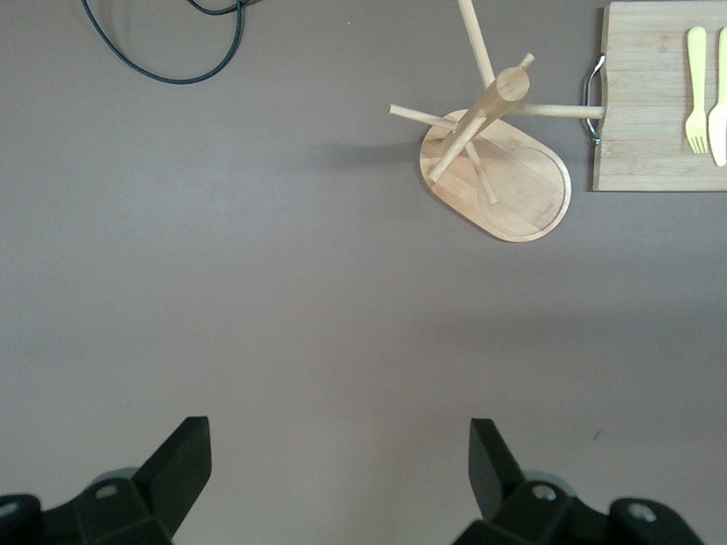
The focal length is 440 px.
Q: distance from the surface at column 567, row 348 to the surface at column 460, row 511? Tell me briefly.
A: Roughly 298 mm.
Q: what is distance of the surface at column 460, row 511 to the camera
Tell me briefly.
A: Maybe 672 mm.
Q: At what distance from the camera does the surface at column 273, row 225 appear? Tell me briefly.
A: Approximately 623 mm.
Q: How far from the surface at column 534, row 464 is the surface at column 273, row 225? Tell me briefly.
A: 527 mm or so.
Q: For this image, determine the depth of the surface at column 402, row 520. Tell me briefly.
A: Roughly 675 mm from the viewpoint.
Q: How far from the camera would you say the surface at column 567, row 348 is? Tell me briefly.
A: Somewhere near 637 mm.
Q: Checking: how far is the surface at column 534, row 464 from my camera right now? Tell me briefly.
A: Somewhere near 660 mm.
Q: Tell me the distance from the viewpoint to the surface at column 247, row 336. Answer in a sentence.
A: I'd estimate 643 mm.
